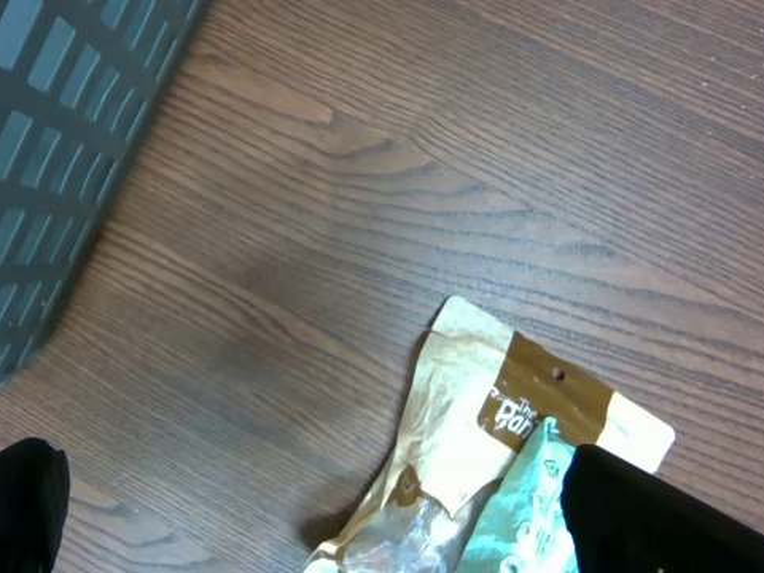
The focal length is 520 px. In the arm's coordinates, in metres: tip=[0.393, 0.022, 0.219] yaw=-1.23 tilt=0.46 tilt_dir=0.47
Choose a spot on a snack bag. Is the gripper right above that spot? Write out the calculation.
Snack bag: pixel (492, 384)
Where the gripper would land: (329, 343)
Gap right in the picture ≈ 0.098 m
Gap up in the picture ≈ -0.022 m
Picture right, in the arm's axes = (cos(yaw), sin(yaw)) = (cos(-1.23), sin(-1.23)) = (0.334, -0.942)
Picture up, in the arm's axes = (-sin(yaw), cos(yaw)) = (0.942, 0.334)
Move = gap right × picture right + gap up × picture up = 0.098 × (0.334, -0.942) + (-0.022) × (0.942, 0.334) = (0.012, -0.100) m
Goal = tip + move = (0.393, 0.022) + (0.012, -0.100) = (0.405, -0.078) m
Length of the move = √(0.012² + (-0.100)²) = 0.101 m
Lined up (within 0.02 m)? 0.101 ≥ 0.02, so no
